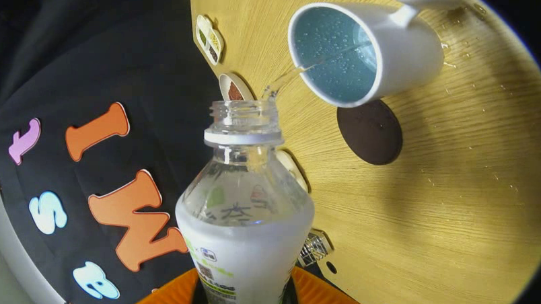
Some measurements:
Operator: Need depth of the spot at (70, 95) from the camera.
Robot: ~58.2 cm
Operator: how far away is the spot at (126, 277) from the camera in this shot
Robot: ~53.1 cm
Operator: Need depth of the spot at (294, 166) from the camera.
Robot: ~44.4 cm
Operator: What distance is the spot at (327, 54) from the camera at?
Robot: ~16.4 cm
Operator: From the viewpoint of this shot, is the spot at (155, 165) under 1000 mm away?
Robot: Yes
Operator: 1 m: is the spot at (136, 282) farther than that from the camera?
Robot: No
